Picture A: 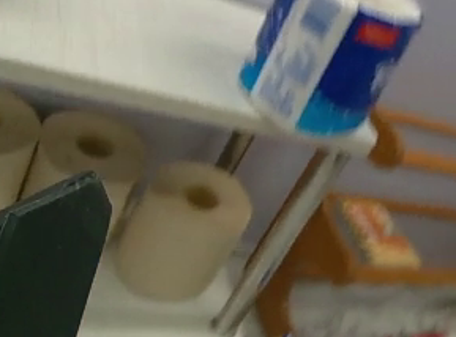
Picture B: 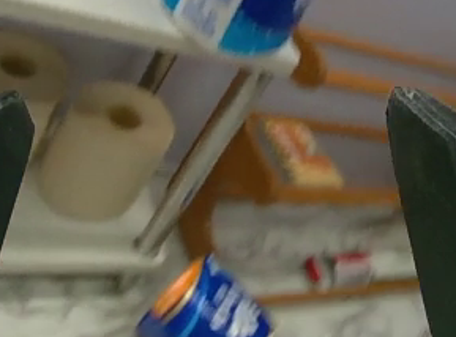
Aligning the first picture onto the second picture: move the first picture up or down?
Up.
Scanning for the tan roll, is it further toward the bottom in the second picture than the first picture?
No.
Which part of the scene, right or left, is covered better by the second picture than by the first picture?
Right.
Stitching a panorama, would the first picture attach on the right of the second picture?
No.
